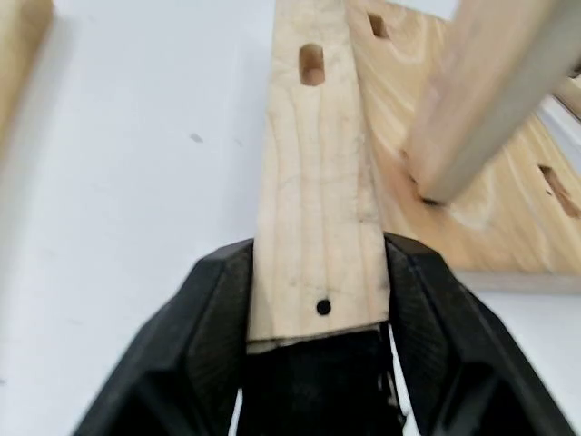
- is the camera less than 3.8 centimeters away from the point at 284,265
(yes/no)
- No.
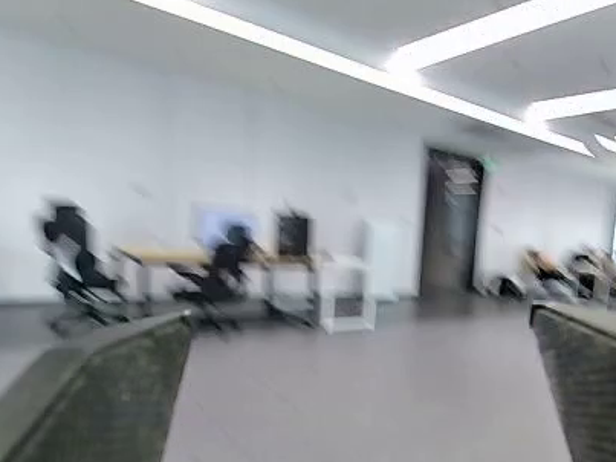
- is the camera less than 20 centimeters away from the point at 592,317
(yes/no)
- Yes.
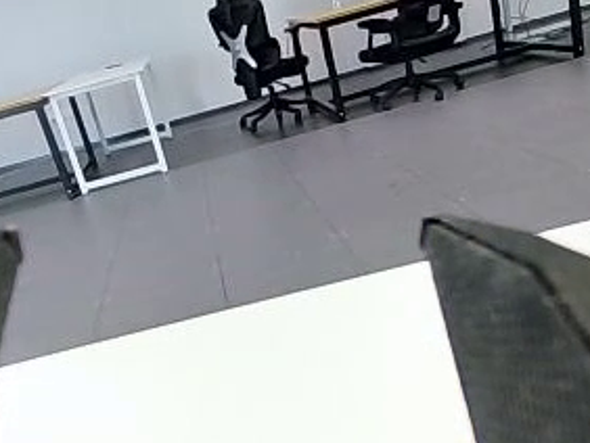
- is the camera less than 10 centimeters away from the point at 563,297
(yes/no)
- Yes.
